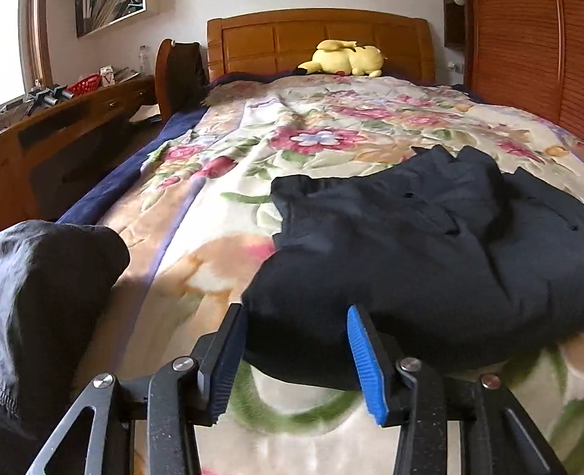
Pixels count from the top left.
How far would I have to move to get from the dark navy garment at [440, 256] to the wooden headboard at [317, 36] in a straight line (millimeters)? Looks like 1766 millimeters.
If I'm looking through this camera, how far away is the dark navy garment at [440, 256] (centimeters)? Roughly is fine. Looks like 16 centimeters.
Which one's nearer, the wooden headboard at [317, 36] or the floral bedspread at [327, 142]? The floral bedspread.
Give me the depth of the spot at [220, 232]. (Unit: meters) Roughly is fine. The camera is 0.32 meters from the spot at [220, 232].
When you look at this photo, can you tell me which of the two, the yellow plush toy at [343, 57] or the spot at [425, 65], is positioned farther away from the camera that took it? The spot at [425, 65], it's more distant.
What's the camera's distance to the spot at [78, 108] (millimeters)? It's about 903 millimeters away.
